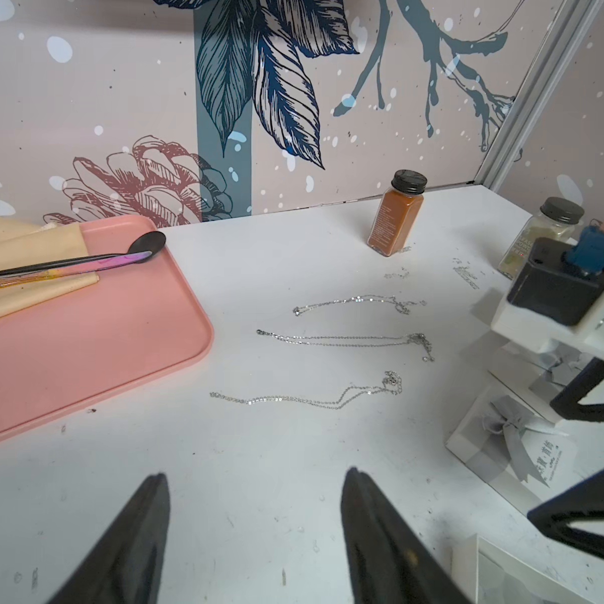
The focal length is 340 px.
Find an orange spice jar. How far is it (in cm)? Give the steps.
Pixel: (402, 198)
Endpoints: (380, 204), (414, 219)
Apparent size = √((414 − 380)² + (219 − 204)²) = 37 px
Physical size ≈ 4.9 cm
Depth = focal length × physical size / apparent size = 340 × 4.9 / 37 = 45.0 cm
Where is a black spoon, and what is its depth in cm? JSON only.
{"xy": [151, 242], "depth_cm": 44.0}
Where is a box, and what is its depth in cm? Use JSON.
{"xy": [489, 573], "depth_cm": 22.6}
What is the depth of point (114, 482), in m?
0.255
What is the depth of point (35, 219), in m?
0.453
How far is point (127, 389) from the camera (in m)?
0.307
